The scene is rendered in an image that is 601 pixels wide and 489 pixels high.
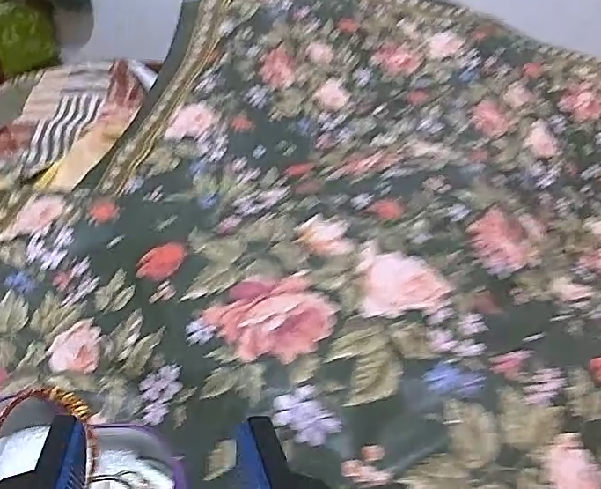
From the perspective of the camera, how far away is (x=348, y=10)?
2.343 feet

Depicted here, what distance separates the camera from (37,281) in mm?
311

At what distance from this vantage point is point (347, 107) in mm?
630

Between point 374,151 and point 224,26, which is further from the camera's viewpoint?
point 224,26

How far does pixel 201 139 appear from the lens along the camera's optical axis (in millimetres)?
550

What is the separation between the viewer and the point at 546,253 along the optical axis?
41.2 cm

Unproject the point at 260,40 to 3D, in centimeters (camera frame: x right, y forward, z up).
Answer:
(-3.9, 64.5, 25.2)

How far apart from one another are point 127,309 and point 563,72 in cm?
65.7

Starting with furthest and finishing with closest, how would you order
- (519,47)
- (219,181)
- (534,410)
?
(519,47), (219,181), (534,410)

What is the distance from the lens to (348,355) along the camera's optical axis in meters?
0.251

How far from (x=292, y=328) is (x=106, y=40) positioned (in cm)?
167.3

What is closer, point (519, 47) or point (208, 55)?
point (208, 55)

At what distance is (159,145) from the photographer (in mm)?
548

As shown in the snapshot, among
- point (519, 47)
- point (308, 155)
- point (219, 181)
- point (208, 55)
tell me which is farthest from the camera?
point (519, 47)

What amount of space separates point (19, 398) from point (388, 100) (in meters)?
0.541

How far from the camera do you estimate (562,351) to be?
0.255 meters

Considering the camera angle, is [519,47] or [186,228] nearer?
[186,228]

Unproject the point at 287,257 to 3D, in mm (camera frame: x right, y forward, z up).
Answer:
(-7, 303, -7)

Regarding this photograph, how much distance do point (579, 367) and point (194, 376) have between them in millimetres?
194

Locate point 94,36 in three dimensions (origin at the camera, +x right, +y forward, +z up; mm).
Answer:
(-647, 1640, 714)

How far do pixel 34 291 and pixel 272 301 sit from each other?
0.151 metres

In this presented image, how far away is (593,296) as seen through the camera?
1.219 feet

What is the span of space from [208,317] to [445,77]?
529mm
